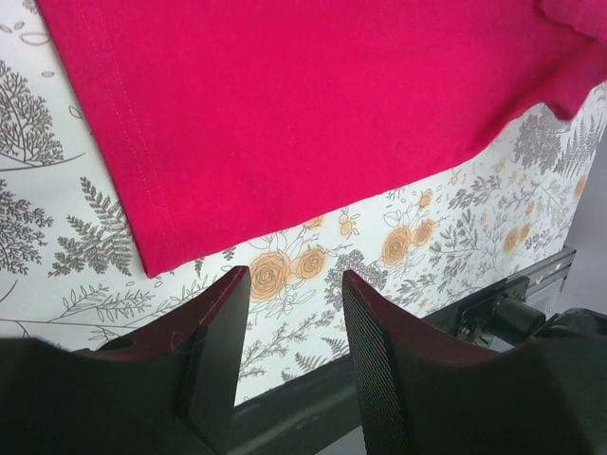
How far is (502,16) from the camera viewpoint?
1.076 ft

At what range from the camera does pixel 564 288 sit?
740mm

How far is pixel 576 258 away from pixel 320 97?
71.3cm

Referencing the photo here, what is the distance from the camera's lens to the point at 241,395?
0.999 feet

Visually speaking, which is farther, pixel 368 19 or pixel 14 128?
pixel 368 19

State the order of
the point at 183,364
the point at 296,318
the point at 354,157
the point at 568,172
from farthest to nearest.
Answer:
the point at 568,172 > the point at 296,318 > the point at 354,157 > the point at 183,364

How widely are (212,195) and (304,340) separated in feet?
0.545

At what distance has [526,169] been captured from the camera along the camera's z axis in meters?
0.477

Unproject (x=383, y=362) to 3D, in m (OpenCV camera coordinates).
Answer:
(0.018, 0.026, 0.074)

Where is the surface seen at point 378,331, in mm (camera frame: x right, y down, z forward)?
(19, 23, 84)

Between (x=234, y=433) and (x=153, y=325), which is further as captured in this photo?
(x=234, y=433)

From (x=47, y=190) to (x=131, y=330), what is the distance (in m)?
0.097

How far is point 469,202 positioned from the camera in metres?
0.418

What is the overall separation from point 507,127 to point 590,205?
0.399 metres

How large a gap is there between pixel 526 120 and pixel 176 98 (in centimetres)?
41.5

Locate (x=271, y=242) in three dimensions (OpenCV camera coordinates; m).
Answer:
(-0.018, 0.008, 0.269)

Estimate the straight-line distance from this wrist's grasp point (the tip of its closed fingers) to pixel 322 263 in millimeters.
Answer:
161

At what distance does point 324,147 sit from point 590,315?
0.443 m

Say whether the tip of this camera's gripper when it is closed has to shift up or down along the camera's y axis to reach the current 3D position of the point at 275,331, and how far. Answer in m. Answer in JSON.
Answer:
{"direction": "down", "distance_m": 0.063}

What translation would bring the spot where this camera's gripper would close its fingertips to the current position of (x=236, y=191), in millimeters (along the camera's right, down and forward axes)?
(-36, -43, 86)

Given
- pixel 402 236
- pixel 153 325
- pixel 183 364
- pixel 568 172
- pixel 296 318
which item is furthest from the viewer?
pixel 568 172

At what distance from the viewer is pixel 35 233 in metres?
0.180

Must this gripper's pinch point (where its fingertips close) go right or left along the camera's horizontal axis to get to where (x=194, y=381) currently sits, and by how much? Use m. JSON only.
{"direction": "left", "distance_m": 0.019}

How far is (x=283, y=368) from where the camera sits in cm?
32.3

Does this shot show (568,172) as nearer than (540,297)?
Yes

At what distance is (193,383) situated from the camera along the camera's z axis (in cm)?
7.1

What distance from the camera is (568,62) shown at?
0.411 meters
